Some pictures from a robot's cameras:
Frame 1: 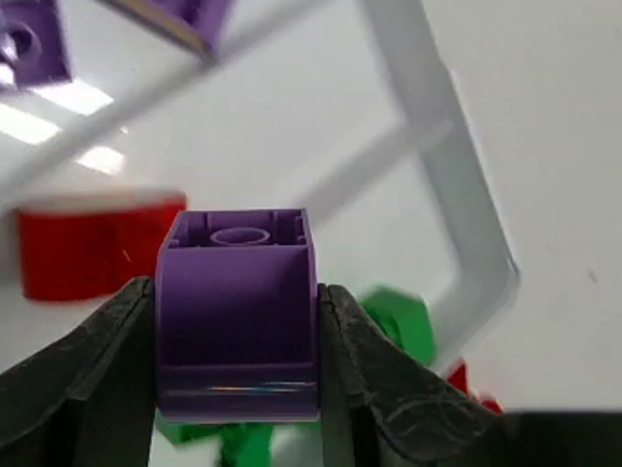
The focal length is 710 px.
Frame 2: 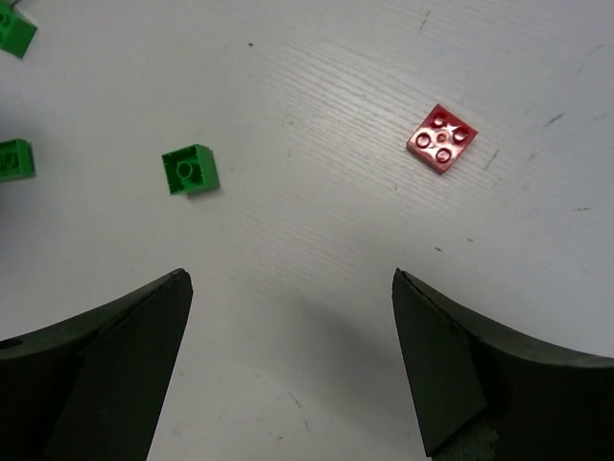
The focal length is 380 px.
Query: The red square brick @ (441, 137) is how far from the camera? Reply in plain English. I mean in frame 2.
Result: The camera is separated from the red square brick @ (441, 137) by 238 millimeters.
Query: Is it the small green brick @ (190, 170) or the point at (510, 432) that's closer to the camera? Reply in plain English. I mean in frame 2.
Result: Between the small green brick @ (190, 170) and the point at (510, 432), the one closer to the camera is the point at (510, 432).
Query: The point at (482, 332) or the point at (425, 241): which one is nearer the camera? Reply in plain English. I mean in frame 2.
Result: Comparing the point at (482, 332) with the point at (425, 241), the nearer to the camera is the point at (482, 332).
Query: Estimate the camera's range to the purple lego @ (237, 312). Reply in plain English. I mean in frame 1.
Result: By my estimate, the purple lego @ (237, 312) is 137 millimeters from the camera.
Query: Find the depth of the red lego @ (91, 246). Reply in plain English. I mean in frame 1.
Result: The z-distance from the camera to the red lego @ (91, 246) is 234 millimeters.
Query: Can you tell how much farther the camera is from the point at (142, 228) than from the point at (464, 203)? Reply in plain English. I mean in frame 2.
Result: Behind the point at (464, 203), at a greater camera distance, sits the point at (142, 228), by 66 millimeters.
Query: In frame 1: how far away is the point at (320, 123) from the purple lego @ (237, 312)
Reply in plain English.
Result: The point at (320, 123) lies at a distance from the purple lego @ (237, 312) of about 204 millimeters.
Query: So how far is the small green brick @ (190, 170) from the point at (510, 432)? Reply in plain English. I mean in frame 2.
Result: distance from the small green brick @ (190, 170) to the point at (510, 432) is roughly 270 millimeters
